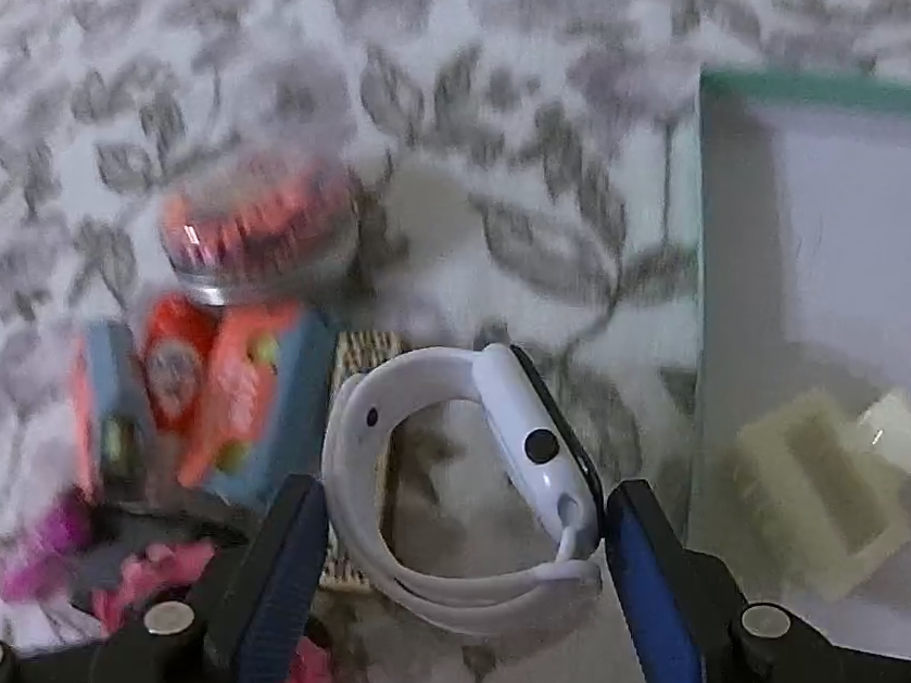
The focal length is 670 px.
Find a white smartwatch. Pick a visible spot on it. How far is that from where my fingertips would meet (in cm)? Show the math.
Where the fingertips would meet: pixel (465, 500), depth: about 12.9 cm
White smartwatch: pixel (546, 459), depth: about 11.2 cm
Forward = object depth - fingertip depth = 11.2 - 12.9 = -1.7 cm
Right of the fingertips: about 1.4 cm
Down from the fingertips: about -1.2 cm
Straight-line distance = sqrt(forward^2 + right^2 + down^2) = sqrt((-1.7)^2 + 1.4^2 + (-1.2)^2) = 2.5 cm
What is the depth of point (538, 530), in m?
0.183
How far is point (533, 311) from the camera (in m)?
0.215
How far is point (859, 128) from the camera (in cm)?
20.9
